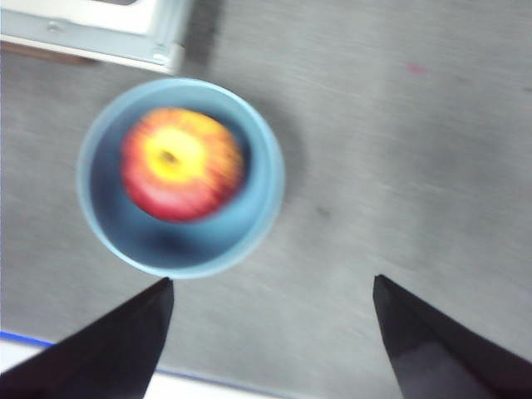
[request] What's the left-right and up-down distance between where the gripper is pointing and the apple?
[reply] left: 53 mm, up: 11 mm
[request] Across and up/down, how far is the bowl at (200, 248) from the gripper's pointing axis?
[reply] left: 48 mm, down: 48 mm
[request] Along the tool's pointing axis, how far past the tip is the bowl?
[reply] 114 mm
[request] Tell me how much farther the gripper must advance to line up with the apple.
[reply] 105 mm
